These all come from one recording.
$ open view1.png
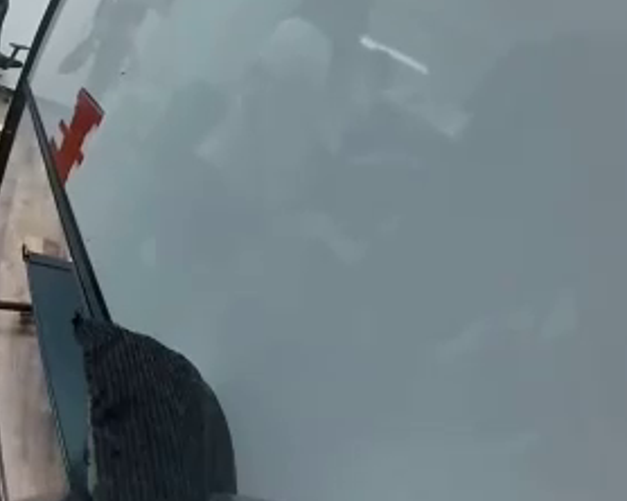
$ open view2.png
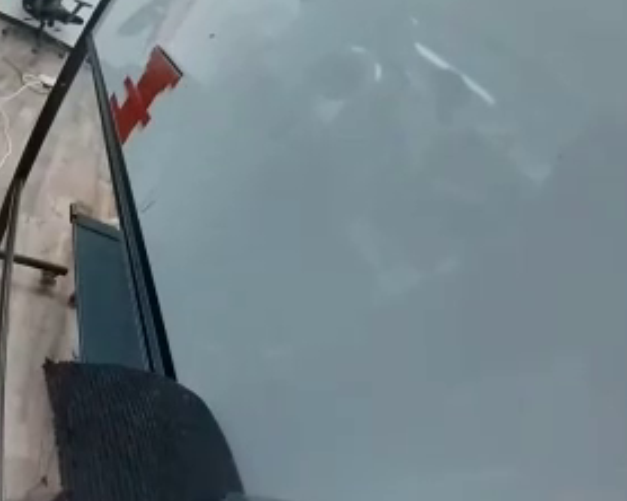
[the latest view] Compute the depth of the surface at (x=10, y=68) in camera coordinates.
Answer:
182.1 centimetres
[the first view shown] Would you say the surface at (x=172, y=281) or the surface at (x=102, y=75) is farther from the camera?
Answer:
the surface at (x=102, y=75)
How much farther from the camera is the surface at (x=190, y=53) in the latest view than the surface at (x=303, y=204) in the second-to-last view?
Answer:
12.7 centimetres
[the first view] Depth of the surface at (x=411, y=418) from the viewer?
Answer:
9.3 centimetres
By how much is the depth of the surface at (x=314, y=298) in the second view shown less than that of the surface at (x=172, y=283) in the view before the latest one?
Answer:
3.0 centimetres
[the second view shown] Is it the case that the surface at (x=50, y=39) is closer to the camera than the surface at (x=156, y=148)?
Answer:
no
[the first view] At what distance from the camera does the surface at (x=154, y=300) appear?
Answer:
16.0 centimetres
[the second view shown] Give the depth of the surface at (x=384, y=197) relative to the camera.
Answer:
12.9 centimetres
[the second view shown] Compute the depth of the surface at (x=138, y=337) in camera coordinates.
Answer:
16.0 centimetres
